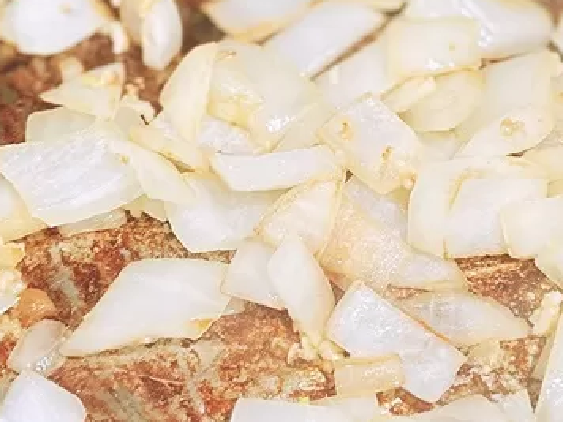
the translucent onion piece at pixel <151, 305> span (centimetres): 3.0
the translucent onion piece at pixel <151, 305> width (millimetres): 14
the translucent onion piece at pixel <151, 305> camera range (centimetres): 42.8
